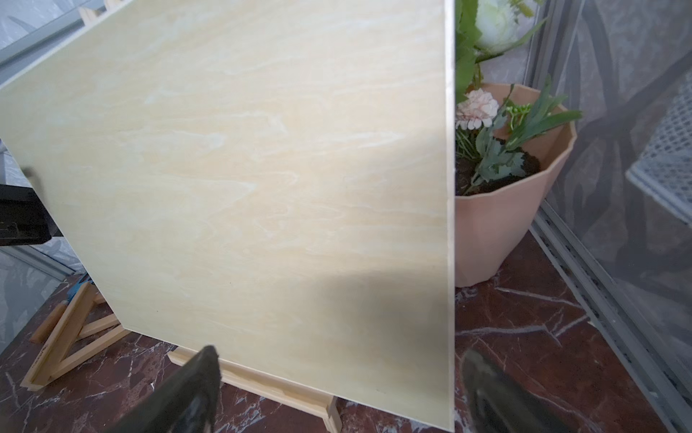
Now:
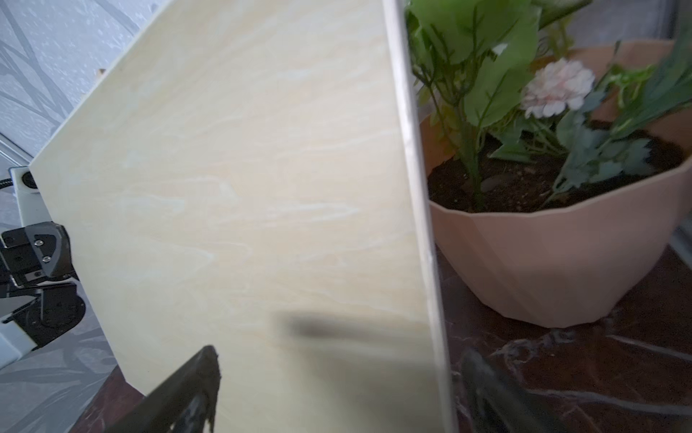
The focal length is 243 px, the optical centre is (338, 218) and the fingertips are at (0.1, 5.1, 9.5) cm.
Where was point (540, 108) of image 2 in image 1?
[465, 122]
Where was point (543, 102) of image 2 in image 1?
[468, 118]
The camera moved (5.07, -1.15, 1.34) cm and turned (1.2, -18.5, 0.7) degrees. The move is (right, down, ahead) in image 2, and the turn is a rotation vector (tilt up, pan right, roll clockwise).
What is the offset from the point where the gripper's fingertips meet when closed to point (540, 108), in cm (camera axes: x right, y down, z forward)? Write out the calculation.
Same point in image 1: (465, 122)
Lens distortion: small
Corrected for the turn = (465, 122) rotated by (-1.2, 18.5, -0.7) degrees = (587, 100)
Shift in x = 587 - 540 = 47 px
Pixels from centre = 587 - 338 = 249 px
Depth = (focal length * move right - pixels from centre * move ahead) / shift = (243 * 5.07 - 249 * 1.34) / 47 = (1232.01 - 333.66) / 47 = 898.35 / 47 = 19.1 cm
Right of the camera ≈ 15.9 cm
Down from the camera ≈ -8.1 cm
Offset = (right, down, depth) - fingertips = (15.9, -8.1, 19.1) - (0.1, 5.1, 9.5) = (15.8, -13.2, 9.6) cm
Would the fingertips close on that exact spot? no
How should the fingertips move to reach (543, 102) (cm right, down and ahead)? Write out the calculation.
Same point in image 1: (468, 118)
Lens distortion: small
Corrected for the turn = (468, 118) rotated by (-1.2, 18.5, -0.7) degrees = (591, 94)
Shift in x = 591 - 543 = 48 px
Pixels from centre = 591 - 338 = 253 px
Depth = (focal length * move right - pixels from centre * move ahead) / shift = (243 * 5.07 - 253 * 1.34) / 48 = (1232.01 - 339.02) / 48 = 892.99 / 48 = 18.6 cm
Right of the camera ≈ 15.8 cm
Down from the camera ≈ -8.3 cm
Offset = (right, down, depth) - fingertips = (15.8, -8.3, 18.6) - (0.1, 5.1, 9.5) = (15.7, -13.4, 9.1) cm
Would the fingertips close on that exact spot? no
